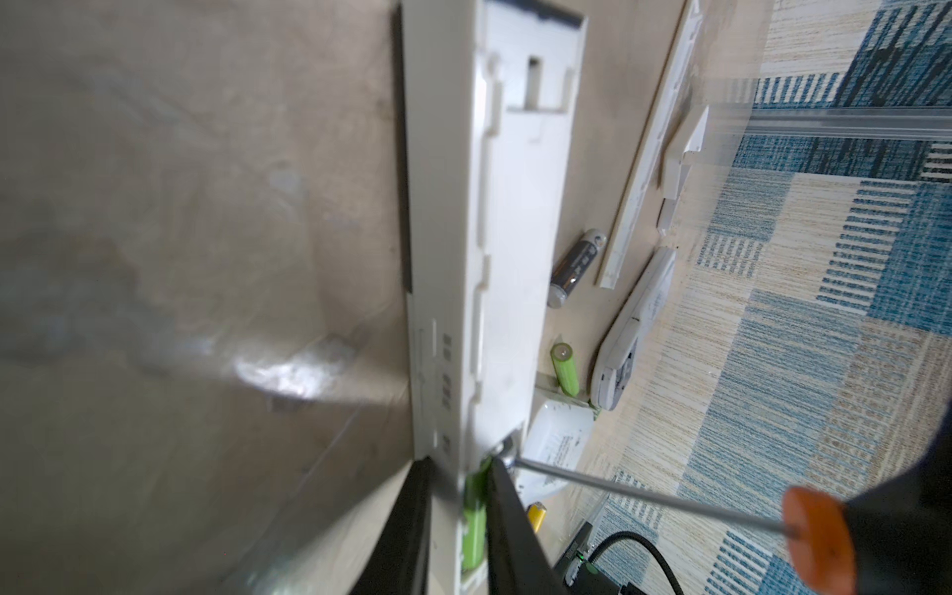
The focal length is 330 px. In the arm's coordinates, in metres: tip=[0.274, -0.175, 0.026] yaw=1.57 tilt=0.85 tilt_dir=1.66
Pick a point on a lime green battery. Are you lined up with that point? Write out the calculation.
Lime green battery: at (474, 520)
Spot straight below the gripper: (454, 479)
Error right in the picture: about -0.002 m
Error up in the picture: about -0.006 m
Picture right, in the arm's axes = (cos(yaw), sin(yaw)) = (cos(1.57), sin(1.57)) = (0.001, 1.000)
Picture up, in the arm's axes = (-sin(yaw), cos(yaw)) = (-1.000, 0.001)
Move = error right * picture right + error up * picture up = -0.002 * (0.001, 1.000) + (-0.006) * (-1.000, 0.001) = (0.006, -0.002) m
New position = tip + move = (0.274, -0.175) + (0.006, -0.002) = (0.280, -0.177) m
Distance to move = sqrt(0.006^2 + (-0.002)^2) = 0.006 m
Lined up (within 0.02 m)? 0.006 < 0.02, so yes
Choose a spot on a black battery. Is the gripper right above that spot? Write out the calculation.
Black battery: at (574, 267)
Spot straight below the gripper: (454, 479)
Error right in the picture: about 0.082 m
Error up in the picture: about 0.036 m
Picture right, in the arm's axes = (cos(yaw), sin(yaw)) = (cos(1.57), sin(1.57)) = (0.001, 1.000)
Picture up, in the arm's axes = (-sin(yaw), cos(yaw)) = (-1.000, 0.001)
Move = error right * picture right + error up * picture up = 0.082 * (0.001, 1.000) + 0.036 * (-1.000, 0.001) = (-0.036, 0.082) m
New position = tip + move = (0.274, -0.175) + (-0.036, 0.082) = (0.238, -0.093) m
Distance to move = sqrt((-0.036)^2 + 0.082^2) = 0.090 m
Lined up (within 0.02 m)? 0.090 >= 0.02, so no
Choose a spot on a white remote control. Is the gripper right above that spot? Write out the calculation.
White remote control: at (489, 257)
Spot straight below the gripper: (454, 479)
Error right in the picture: about 0.000 m
Error up in the picture: about 0.064 m
Picture right, in the arm's axes = (cos(yaw), sin(yaw)) = (cos(1.57), sin(1.57)) = (0.001, 1.000)
Picture up, in the arm's axes = (-sin(yaw), cos(yaw)) = (-1.000, 0.001)
Move = error right * picture right + error up * picture up = 0.000 * (0.001, 1.000) + 0.064 * (-1.000, 0.001) = (-0.064, 0.000) m
New position = tip + move = (0.274, -0.175) + (-0.064, 0.000) = (0.210, -0.175) m
Distance to move = sqrt((-0.064)^2 + 0.000^2) = 0.064 m
Lined up (within 0.02 m)? 0.064 >= 0.02, so no
